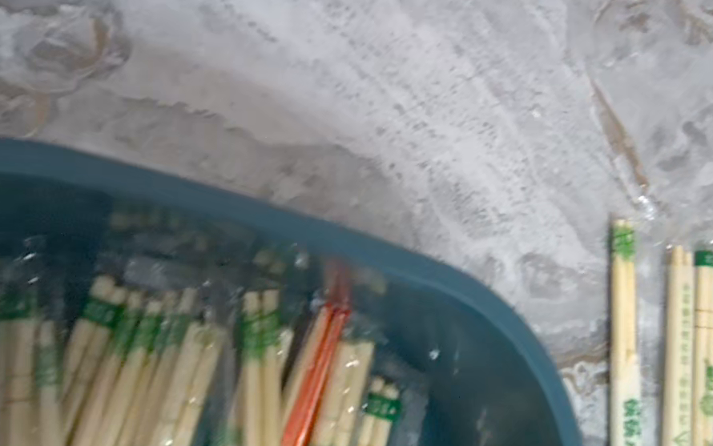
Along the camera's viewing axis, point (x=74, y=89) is 0.15 meters out.
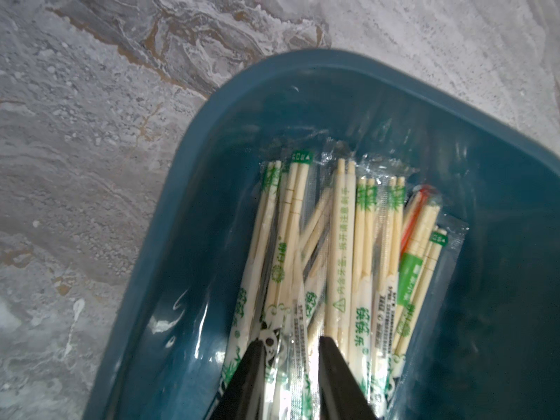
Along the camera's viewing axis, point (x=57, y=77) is 0.12 meters out.
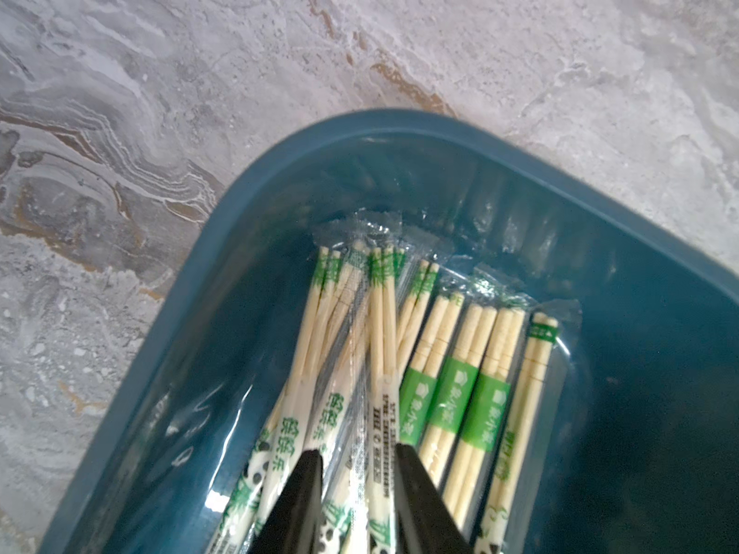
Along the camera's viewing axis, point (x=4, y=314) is 0.12 meters out.
